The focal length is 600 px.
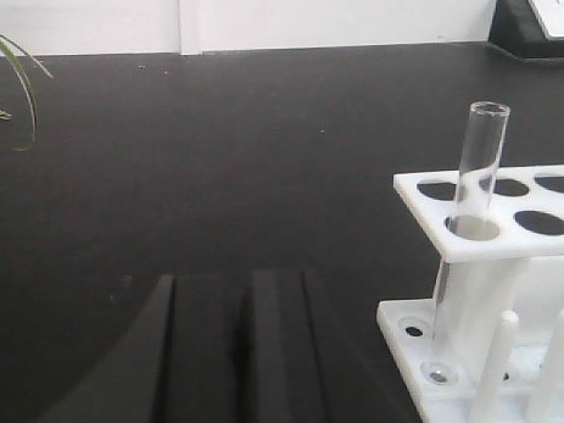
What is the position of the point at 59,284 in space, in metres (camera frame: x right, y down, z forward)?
(-0.145, 0.048, 0.388)

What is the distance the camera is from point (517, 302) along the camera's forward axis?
32.8cm

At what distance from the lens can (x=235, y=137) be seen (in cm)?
59.0

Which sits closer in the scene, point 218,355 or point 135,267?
point 218,355

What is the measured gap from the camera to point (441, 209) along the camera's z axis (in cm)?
30.5

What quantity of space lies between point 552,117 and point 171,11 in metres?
0.485

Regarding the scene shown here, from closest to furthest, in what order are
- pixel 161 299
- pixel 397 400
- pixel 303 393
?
pixel 303 393 < pixel 161 299 < pixel 397 400

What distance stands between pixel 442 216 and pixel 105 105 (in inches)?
17.90

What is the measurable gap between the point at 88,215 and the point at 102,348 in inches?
5.68

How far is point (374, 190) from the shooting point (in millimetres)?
512

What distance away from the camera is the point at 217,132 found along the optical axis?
0.600 metres

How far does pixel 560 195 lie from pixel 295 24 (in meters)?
0.591

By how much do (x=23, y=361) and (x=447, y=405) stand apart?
22.7cm

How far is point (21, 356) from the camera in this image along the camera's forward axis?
335 millimetres

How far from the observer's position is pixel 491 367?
29.5 centimetres

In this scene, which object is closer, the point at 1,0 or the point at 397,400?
the point at 397,400

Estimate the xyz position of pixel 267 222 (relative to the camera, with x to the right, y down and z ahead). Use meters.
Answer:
(-0.011, 0.009, 0.463)

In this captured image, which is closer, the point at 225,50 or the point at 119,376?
the point at 119,376

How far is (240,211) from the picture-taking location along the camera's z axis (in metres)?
0.474

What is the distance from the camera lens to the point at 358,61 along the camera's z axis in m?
0.807

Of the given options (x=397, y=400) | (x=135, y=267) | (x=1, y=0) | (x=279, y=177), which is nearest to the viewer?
(x=397, y=400)

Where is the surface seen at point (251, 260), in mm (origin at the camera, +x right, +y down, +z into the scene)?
(-21, 34, 422)

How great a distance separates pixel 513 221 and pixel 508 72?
1.796 ft
